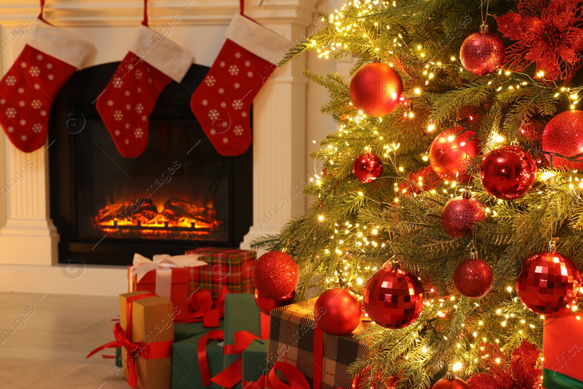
**Would you say the fireplace lies more than 6 meters from where the camera is?**
No.

**Need to know how much deeper the hanging christmas stocking @ (237, 82) is than the shiny red ball ornament @ (393, 297). Report lengths in meters.**
I'd say 1.22 meters.

**is pixel (248, 199) nearer to camera compared to pixel (414, 213)**
No.

**the depth at pixel (290, 320)? Report lengths in meters.**
About 1.27 meters.

**please estimate depth for pixel (117, 130)
Report lengths in meters.**
The camera is 2.35 meters from pixel (117, 130).

**Using depth, how far is pixel (414, 213) from the hanging christmas stocking @ (237, 82)? Report lengths in meters.**
Roughly 1.28 meters in a straight line.

**What is the direct line distance between the shiny red ball ornament @ (393, 297) and the fireplace @ (141, 183)? Report lengths in meters.**
approx 1.57 meters

